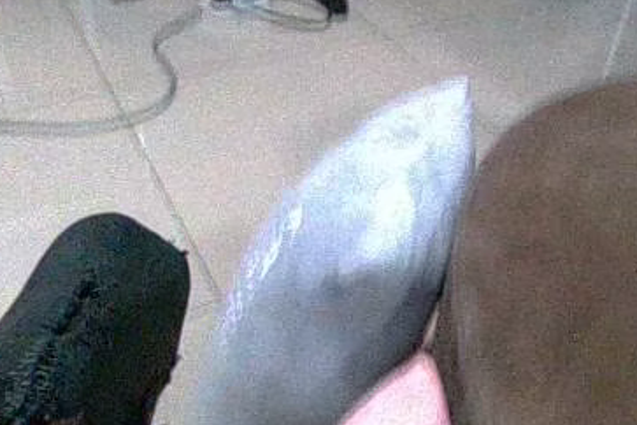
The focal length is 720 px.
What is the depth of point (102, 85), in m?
1.27
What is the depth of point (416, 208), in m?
0.48
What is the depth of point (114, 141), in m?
1.15
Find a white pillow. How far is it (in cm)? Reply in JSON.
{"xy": [334, 299], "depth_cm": 44.5}
